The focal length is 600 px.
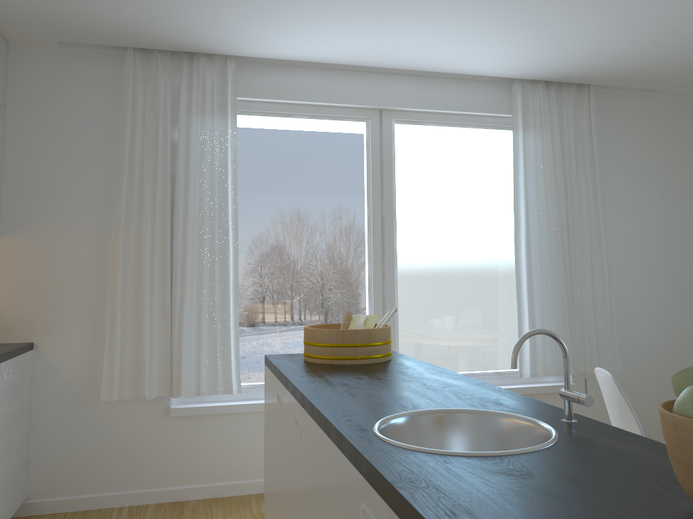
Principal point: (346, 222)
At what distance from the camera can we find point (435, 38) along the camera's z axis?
140 inches

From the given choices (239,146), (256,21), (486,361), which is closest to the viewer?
(256,21)

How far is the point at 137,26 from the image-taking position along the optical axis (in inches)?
131

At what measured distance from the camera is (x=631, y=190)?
4.52 meters

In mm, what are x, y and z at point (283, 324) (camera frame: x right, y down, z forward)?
(-405, 662, 3874)

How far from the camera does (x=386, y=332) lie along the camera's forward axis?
2.49 m

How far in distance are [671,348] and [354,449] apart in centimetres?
409

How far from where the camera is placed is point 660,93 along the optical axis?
15.2ft

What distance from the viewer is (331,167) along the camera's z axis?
13.3 ft

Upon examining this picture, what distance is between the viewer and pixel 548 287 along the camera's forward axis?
163 inches

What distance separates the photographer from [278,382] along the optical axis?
2.28m

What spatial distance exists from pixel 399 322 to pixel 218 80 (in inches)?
78.1

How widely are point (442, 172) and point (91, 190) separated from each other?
7.59 feet

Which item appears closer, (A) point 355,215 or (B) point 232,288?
(B) point 232,288

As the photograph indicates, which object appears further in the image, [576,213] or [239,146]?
[576,213]

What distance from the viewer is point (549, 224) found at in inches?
166

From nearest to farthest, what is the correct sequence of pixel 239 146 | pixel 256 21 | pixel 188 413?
1. pixel 256 21
2. pixel 188 413
3. pixel 239 146

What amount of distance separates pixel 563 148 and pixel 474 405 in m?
3.22

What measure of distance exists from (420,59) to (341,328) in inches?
79.1

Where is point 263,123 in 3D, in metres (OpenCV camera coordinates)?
(-0.55, -0.65, 3.97)

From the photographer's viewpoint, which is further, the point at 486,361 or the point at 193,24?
the point at 486,361

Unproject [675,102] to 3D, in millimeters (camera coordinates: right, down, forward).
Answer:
(2584, -938, 4700)

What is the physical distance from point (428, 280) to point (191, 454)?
6.15ft
